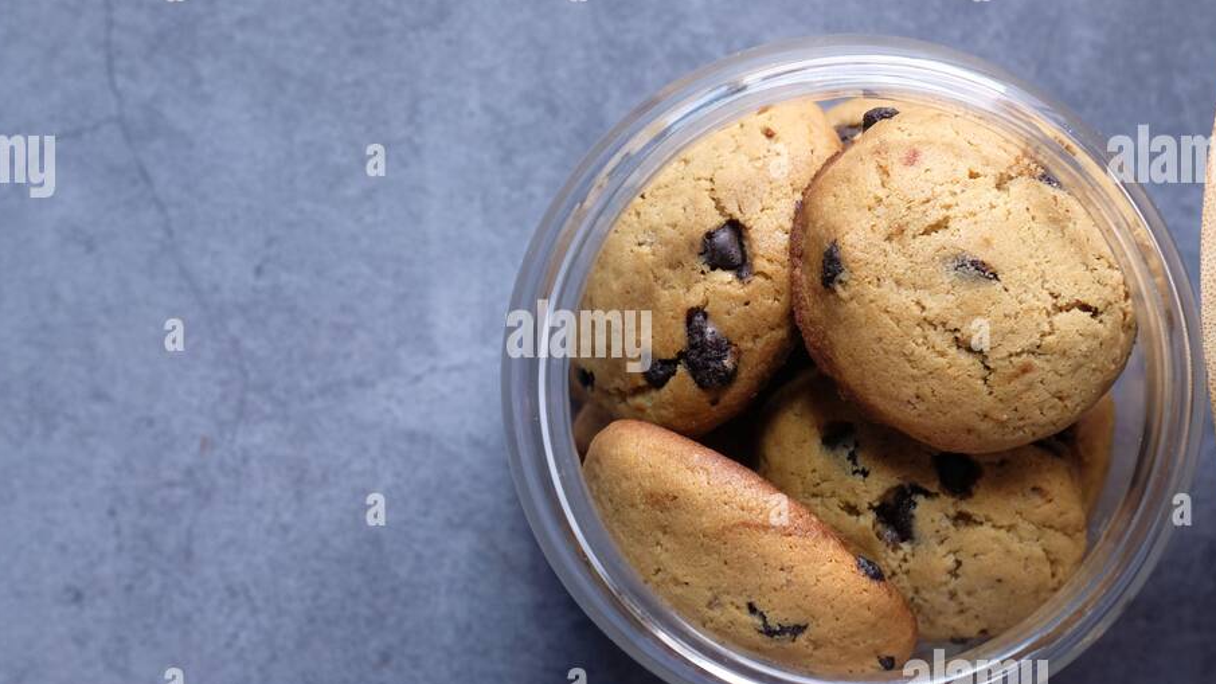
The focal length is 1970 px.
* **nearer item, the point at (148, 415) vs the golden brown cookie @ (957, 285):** The golden brown cookie @ (957, 285)
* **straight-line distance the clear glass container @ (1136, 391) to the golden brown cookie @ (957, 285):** 2.3 inches
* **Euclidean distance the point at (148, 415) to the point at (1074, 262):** 6.9 inches
